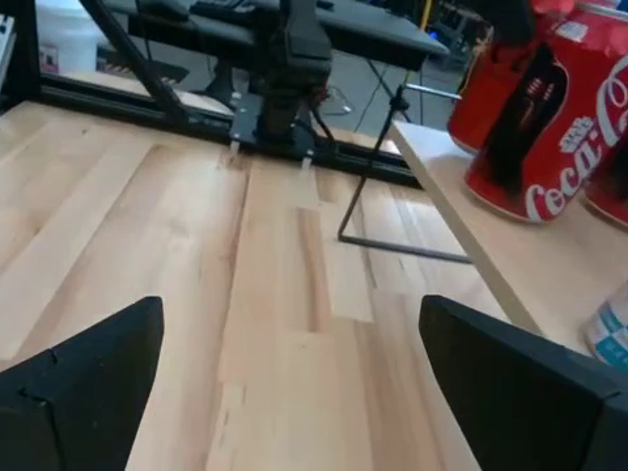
Which way, up or down in the wrist camera picture, should the jaws move so they point straight at the red can at <602, 64>?
up
Which way is the red can at <602, 64> from the fingertips, left or right, and how far? I need it in cm. Roughly is fine. Count right as positive.
17
From the tips of the fingers, how far forward along the approach axis is the red can at <602, 64>? I need it in cm. Roughly is fine.
14
